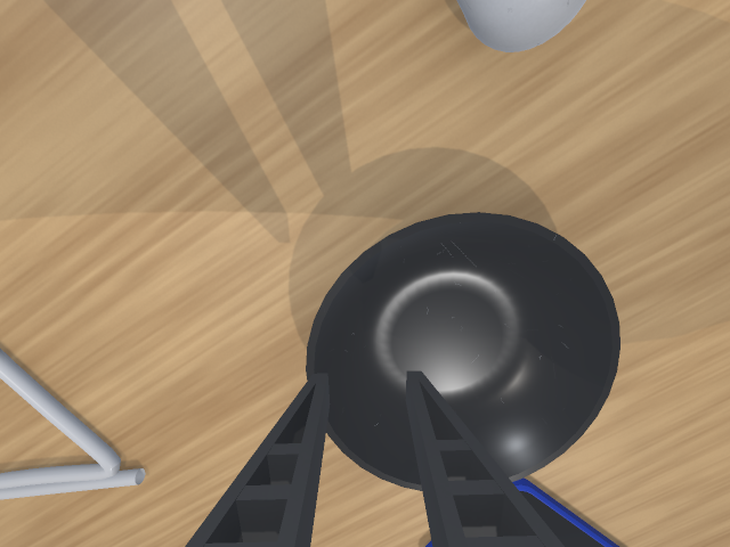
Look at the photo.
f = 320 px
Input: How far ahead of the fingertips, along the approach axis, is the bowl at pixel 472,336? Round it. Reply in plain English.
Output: Moving straight along its axis, the tool tip reaches the level of the bowl after 0.04m.
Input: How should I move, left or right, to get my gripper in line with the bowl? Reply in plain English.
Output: Relative to the end effector, the bowl falls on the right.
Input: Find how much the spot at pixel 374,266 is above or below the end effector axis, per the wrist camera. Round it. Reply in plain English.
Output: In the end effector's frame, the spot at pixel 374,266's up/down displacement from the approach line is 0.03m up.
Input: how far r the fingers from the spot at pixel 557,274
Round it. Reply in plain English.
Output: From the end effector fingertips to the spot at pixel 557,274 it is 0.08m.
